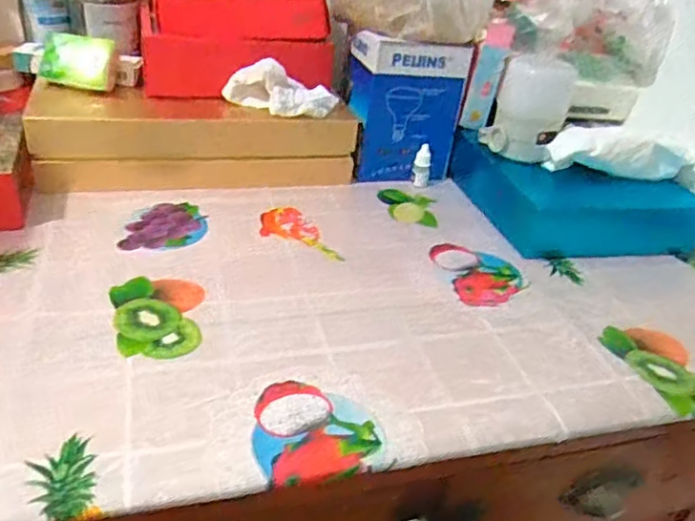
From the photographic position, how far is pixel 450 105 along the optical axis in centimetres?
73.7

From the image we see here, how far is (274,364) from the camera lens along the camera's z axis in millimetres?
453

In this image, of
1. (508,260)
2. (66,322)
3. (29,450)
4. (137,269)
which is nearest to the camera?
(29,450)

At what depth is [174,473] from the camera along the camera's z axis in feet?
1.19

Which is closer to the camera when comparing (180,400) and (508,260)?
(180,400)

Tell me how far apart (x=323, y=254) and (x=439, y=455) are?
9.98 inches

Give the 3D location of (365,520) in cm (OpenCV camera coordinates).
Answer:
(3.1, 46.1, 106.0)

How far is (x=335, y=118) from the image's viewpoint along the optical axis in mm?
709

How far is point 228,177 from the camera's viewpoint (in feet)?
2.33

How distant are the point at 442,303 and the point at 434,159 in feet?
0.91

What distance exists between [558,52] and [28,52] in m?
0.61

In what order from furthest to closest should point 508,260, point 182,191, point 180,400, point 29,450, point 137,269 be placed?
1. point 182,191
2. point 508,260
3. point 137,269
4. point 180,400
5. point 29,450

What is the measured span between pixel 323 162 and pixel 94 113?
0.26 metres

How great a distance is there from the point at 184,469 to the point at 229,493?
32 millimetres

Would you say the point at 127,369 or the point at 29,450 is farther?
the point at 127,369

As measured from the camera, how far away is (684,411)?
46.7 cm

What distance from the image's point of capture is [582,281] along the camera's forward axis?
0.61m

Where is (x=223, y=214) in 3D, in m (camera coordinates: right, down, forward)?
(-0.134, -0.050, 0.649)

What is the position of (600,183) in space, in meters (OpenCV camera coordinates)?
(0.291, -0.089, 0.690)

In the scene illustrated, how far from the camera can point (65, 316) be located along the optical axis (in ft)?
1.55

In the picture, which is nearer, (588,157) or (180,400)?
(180,400)

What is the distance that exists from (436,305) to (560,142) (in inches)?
9.73

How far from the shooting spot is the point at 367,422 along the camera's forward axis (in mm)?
411
